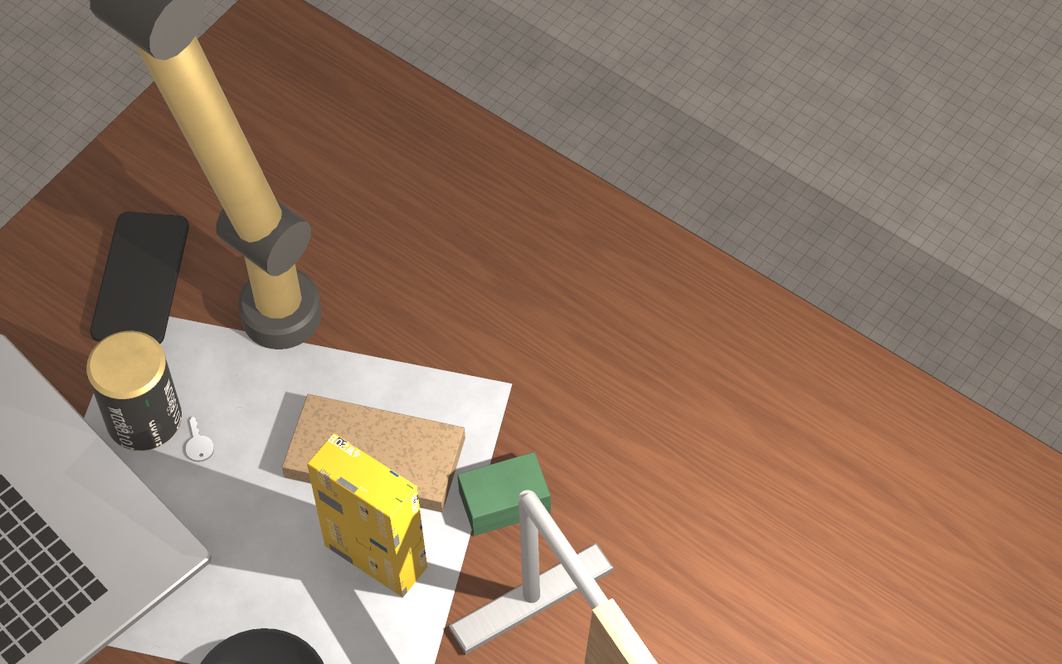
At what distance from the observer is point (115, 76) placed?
10.995 ft

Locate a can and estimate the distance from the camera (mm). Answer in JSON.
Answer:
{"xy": [134, 390], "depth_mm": 2103}

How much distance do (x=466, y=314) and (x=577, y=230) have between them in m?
0.151

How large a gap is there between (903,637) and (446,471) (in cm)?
45.2

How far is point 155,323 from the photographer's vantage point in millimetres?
2261

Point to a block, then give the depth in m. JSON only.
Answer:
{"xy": [500, 491], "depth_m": 2.122}

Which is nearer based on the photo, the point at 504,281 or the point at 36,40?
the point at 504,281

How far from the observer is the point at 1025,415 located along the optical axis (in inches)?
119.16

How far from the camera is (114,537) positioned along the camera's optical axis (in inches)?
84.02

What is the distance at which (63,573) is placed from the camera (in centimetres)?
211.4

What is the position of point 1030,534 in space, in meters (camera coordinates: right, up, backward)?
(0.471, -0.191, -2.133)

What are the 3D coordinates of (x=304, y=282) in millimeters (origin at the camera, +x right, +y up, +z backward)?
(-225, 49, -2251)

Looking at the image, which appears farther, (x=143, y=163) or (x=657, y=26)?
(x=657, y=26)

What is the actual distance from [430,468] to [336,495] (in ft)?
0.531

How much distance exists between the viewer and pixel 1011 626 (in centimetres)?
208.5

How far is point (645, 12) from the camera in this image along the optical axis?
3.396m

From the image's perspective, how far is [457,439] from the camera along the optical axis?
2170 millimetres

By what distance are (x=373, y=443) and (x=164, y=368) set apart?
21.1 centimetres
